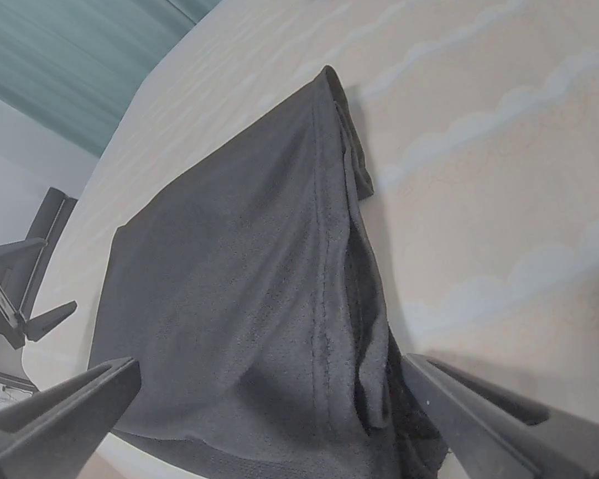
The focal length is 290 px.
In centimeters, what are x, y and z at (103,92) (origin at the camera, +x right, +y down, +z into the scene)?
(-139.7, -106.2, 161.8)

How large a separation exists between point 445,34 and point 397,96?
0.062m

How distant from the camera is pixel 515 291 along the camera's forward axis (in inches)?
3.61

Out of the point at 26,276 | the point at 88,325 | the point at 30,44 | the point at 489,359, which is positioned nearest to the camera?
the point at 489,359

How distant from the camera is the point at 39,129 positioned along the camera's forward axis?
1727 millimetres

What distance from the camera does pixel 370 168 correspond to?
15.5cm

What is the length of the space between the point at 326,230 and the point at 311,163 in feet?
0.141

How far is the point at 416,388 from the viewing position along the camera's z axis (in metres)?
0.085

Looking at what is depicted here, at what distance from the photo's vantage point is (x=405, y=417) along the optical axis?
8.7cm

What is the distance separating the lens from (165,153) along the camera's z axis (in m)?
0.389

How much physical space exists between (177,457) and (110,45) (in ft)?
6.872

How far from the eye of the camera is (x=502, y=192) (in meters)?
0.107

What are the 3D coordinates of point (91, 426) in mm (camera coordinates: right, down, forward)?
(-54, 52, 58)

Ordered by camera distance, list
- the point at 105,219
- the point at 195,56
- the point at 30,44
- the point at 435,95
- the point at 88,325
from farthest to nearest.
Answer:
1. the point at 30,44
2. the point at 195,56
3. the point at 105,219
4. the point at 88,325
5. the point at 435,95

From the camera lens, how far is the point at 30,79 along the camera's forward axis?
1.376m

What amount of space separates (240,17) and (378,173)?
2.012 ft

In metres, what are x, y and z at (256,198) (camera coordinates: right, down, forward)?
(-0.024, -0.023, 0.158)

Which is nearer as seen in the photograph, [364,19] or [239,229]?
[239,229]

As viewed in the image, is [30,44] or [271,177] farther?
[30,44]

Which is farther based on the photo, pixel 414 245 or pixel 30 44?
pixel 30 44

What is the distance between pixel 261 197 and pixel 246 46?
35.9cm

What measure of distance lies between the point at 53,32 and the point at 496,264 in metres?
2.321

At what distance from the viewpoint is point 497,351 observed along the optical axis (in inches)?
3.46
